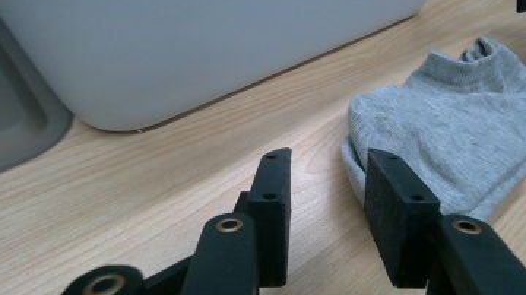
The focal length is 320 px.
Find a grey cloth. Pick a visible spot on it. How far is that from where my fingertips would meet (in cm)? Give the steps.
Where the fingertips would meet: pixel (325, 179), depth ≈ 11.4 cm
Grey cloth: pixel (466, 121), depth ≈ 16.8 cm
Forward = object depth - fingertip depth = 16.8 - 11.4 = 5.4 cm
Right of the fingertips ≈ 8.0 cm
Down from the fingertips ≈ -2.7 cm
Distance = sqrt(forward^2 + right^2 + down^2) = sqrt(5.4^2 + 8.0^2 + (-2.7)^2) = 10.0 cm
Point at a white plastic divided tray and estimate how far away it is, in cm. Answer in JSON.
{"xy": [142, 48], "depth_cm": 13.0}
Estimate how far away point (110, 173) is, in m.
0.143
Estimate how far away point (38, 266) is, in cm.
11.4
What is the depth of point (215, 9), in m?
0.141
